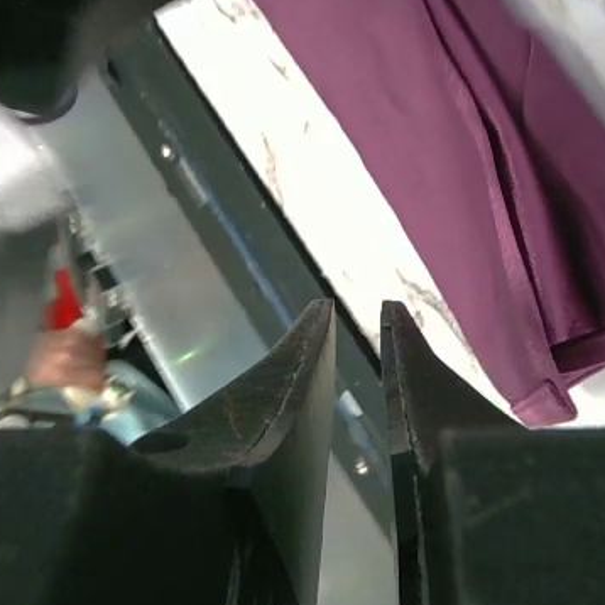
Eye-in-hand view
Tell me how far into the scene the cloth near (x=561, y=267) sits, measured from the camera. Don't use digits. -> seventeen centimetres
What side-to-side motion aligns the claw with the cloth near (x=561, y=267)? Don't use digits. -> right: five centimetres
